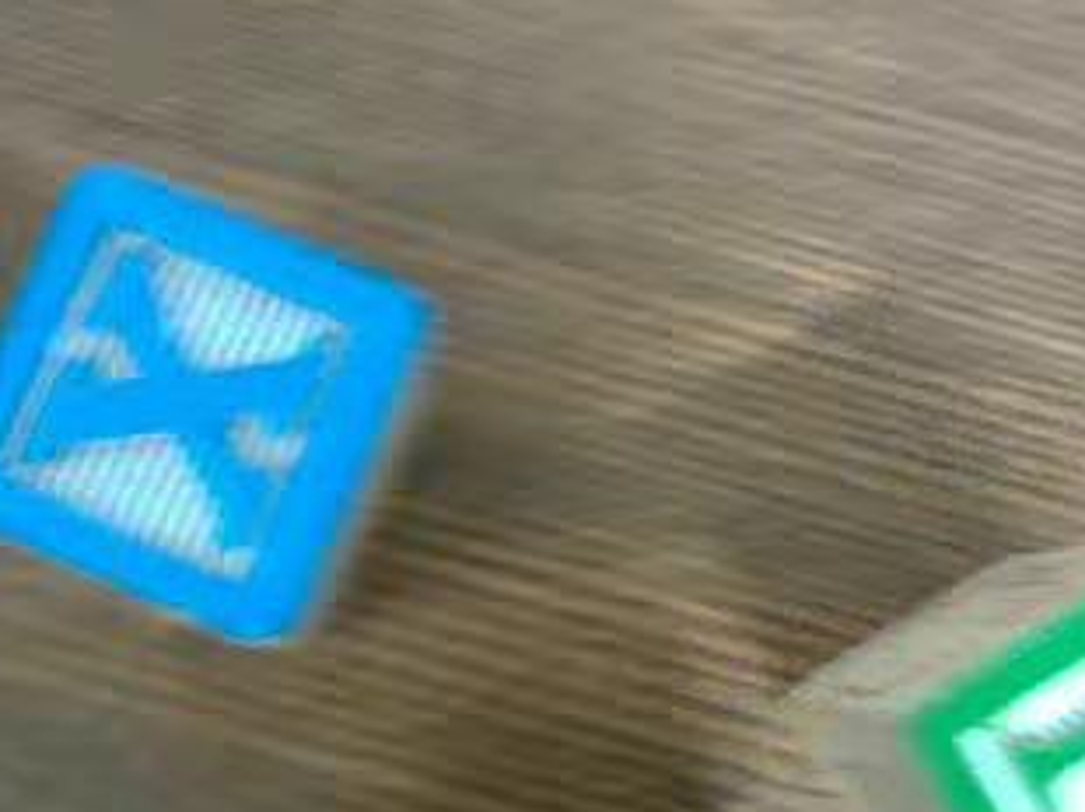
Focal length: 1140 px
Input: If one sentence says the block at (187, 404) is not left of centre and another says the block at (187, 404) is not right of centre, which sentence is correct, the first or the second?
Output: The second
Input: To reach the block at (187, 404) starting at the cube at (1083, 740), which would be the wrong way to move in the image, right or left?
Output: Right
